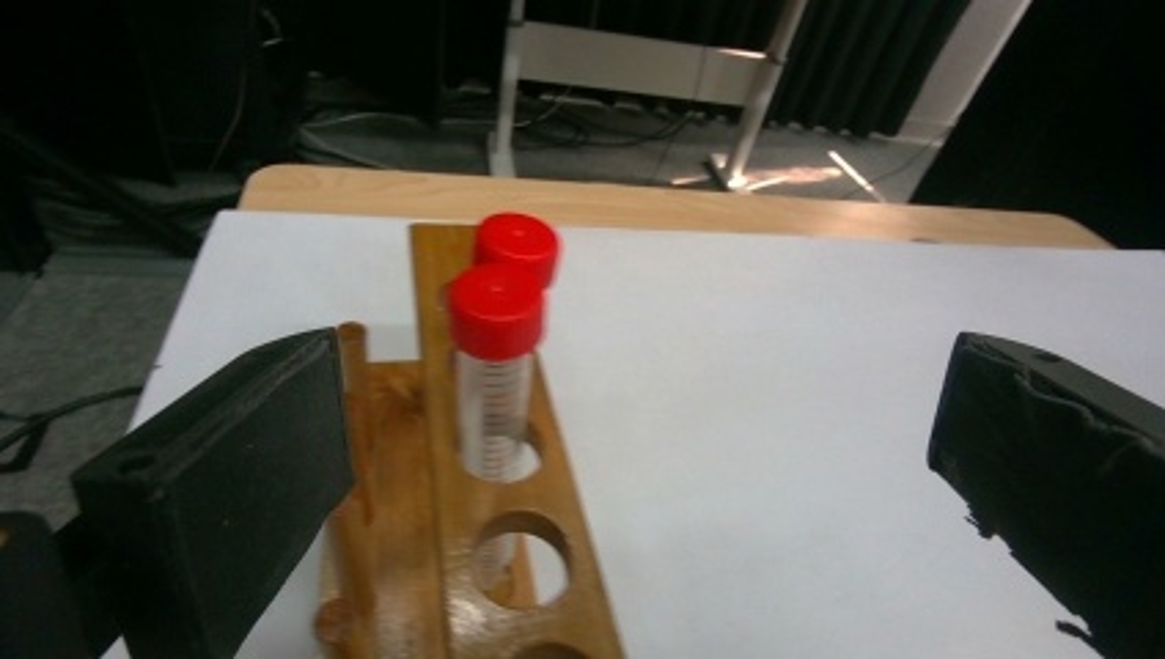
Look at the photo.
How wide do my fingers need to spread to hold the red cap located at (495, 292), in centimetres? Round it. Around 2 centimetres
